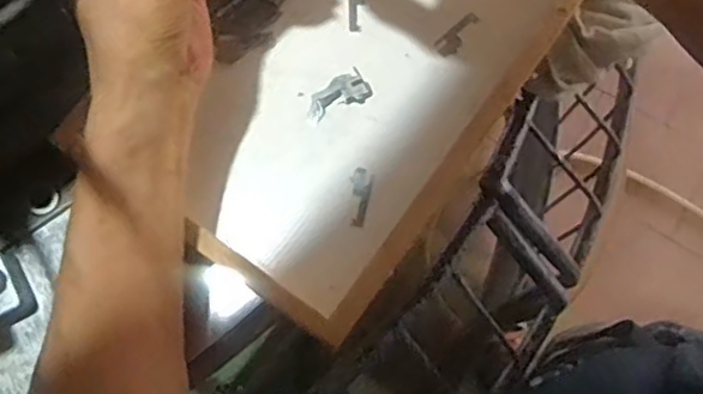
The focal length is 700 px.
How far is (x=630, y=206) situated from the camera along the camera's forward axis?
65.48 inches

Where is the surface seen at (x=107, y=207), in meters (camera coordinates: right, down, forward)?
(-0.115, 0.005, 0.334)

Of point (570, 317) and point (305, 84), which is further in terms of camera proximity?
point (570, 317)

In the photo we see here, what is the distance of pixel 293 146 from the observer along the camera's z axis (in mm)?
426

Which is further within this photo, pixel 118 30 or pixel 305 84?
pixel 305 84

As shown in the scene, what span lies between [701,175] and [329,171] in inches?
58.46

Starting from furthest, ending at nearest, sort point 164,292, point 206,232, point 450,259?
1. point 450,259
2. point 206,232
3. point 164,292

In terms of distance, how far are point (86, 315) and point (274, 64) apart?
187 mm

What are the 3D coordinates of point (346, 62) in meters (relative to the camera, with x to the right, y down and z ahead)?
(-0.003, -0.083, 0.433)

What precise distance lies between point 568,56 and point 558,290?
273mm

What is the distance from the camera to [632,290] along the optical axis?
64.14 inches

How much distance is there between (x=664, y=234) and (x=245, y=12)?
4.822 ft

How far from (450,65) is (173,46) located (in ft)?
0.575

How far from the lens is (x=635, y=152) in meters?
1.695

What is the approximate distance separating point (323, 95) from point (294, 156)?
0.134ft

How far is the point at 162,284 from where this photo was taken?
357 millimetres

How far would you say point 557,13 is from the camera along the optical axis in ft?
1.372

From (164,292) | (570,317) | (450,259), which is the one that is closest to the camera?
(164,292)

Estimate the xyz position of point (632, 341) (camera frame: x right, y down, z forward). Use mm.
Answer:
(253, 131, 629)

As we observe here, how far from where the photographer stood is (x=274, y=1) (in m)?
0.440

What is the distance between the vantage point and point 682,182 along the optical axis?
1.675 meters

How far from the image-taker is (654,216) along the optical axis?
1.658 meters

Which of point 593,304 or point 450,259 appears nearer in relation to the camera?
point 450,259
